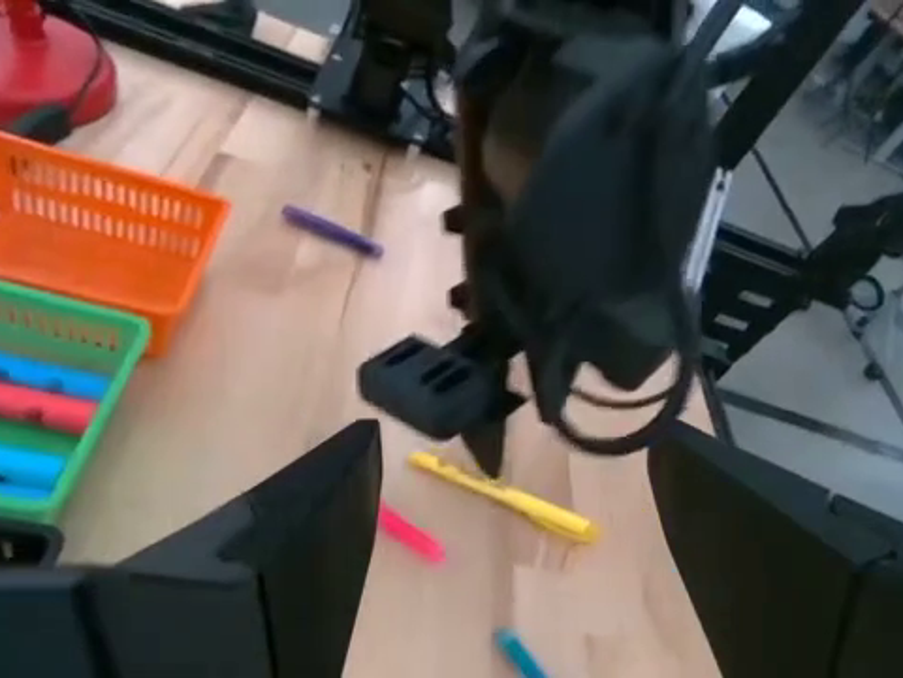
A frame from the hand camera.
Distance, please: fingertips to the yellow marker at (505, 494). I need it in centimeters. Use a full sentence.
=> The distance from the fingertips to the yellow marker at (505, 494) is 30.5 centimeters.
